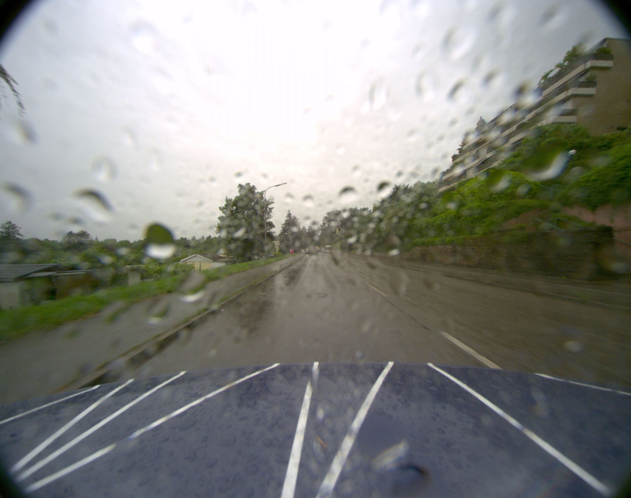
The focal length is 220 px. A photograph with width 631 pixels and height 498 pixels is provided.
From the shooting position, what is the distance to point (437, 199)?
2432 cm

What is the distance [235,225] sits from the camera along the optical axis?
3180 cm

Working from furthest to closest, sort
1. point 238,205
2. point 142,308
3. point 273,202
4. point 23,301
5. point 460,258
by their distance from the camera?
point 273,202 > point 238,205 > point 460,258 > point 23,301 > point 142,308

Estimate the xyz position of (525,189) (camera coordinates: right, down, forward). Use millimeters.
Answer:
(13019, -3885, 13824)

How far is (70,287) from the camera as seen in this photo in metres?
11.1

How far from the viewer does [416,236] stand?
2222cm

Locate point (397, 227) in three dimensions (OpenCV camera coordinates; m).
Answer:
(9.10, -2.75, 25.02)

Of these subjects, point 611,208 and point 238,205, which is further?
point 238,205

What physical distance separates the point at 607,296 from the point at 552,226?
6.67 meters

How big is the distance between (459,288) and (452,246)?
8332 mm

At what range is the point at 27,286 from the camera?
10.3m

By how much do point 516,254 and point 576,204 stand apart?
3.34 metres

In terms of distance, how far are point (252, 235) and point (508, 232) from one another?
29214 mm

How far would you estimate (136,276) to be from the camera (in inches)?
605

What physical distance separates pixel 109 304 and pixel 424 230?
72.0 ft

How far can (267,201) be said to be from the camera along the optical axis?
3659 cm

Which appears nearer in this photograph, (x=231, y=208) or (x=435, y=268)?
(x=435, y=268)

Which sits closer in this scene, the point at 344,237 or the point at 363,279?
the point at 363,279

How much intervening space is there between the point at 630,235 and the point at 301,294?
1242 centimetres

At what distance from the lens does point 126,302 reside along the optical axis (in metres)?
6.02

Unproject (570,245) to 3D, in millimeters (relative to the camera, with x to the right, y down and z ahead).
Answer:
(9564, -219, 8353)

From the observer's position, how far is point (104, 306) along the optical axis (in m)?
5.53

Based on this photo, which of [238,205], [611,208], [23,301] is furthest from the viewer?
[238,205]
